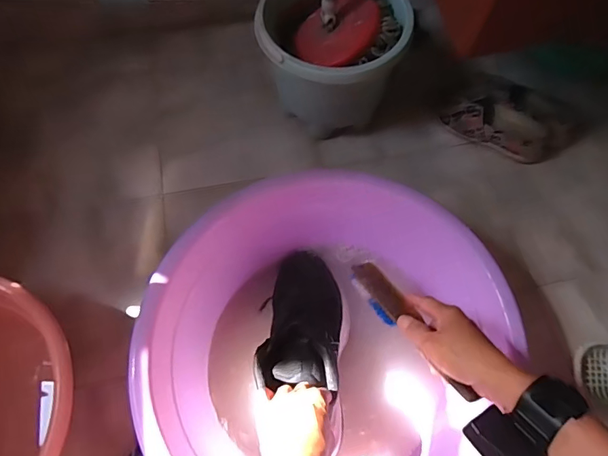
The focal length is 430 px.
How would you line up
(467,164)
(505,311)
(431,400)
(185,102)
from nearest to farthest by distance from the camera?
(505,311) → (431,400) → (467,164) → (185,102)

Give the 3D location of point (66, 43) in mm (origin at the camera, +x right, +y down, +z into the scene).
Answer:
(-503, -393, 943)

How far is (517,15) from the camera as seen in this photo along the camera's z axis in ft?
2.974

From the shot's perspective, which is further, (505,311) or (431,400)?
(431,400)

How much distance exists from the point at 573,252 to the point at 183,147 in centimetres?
72.4

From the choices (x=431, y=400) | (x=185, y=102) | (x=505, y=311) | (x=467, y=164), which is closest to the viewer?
(x=505, y=311)

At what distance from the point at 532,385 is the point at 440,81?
2.151 feet

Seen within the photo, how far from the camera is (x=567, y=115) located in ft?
2.560

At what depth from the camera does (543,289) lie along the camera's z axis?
697 millimetres

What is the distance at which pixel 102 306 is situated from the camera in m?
0.678

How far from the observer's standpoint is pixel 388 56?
637mm

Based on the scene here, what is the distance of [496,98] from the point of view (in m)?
0.792

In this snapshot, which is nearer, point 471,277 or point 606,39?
point 471,277

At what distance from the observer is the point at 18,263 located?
0.707 meters

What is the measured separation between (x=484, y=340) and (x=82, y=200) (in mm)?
676

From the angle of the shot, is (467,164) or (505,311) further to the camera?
(467,164)

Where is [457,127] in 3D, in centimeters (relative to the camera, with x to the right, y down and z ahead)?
(29.5, -19.3, 80.3)

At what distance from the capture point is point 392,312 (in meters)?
0.489

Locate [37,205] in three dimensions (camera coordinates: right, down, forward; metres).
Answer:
(-0.446, -0.039, 0.755)

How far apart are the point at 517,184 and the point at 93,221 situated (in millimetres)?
748

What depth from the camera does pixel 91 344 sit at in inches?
25.70

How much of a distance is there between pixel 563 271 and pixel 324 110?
0.501 metres

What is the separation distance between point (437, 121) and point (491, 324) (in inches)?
17.06
